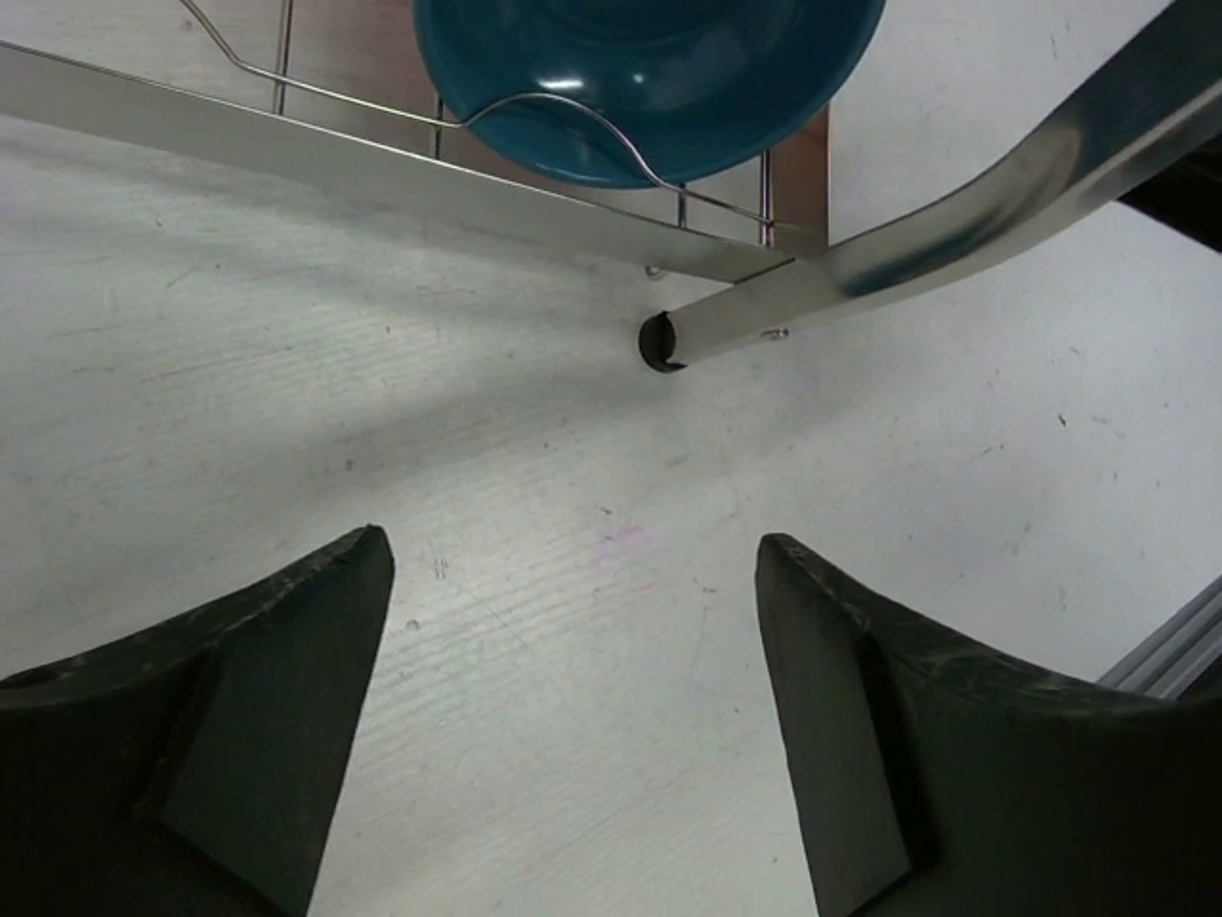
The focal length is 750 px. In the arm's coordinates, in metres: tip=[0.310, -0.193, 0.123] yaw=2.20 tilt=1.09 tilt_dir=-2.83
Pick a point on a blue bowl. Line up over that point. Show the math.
Blue bowl: pixel (707, 81)
Where the gripper would land: (408, 549)
Gap right in the image ≈ 0.063 m
Gap up in the image ≈ 0.139 m
Image right, in the arm's axes = (cos(yaw), sin(yaw)) = (cos(2.20), sin(2.20)) = (-0.589, 0.808)
Image up, in the arm's axes = (-sin(yaw), cos(yaw)) = (-0.808, -0.589)
Move = gap right * image right + gap up * image up = 0.063 * (-0.589, 0.808) + 0.139 * (-0.808, -0.589) = (-0.149, -0.031) m
Target = tip + move = (0.310, -0.193) + (-0.149, -0.031) = (0.161, -0.224) m
Length of the move = sqrt((-0.149)^2 + (-0.031)^2) = 0.152 m
Lined up to begin with (within 0.02 m)? 0.152 >= 0.02, so no
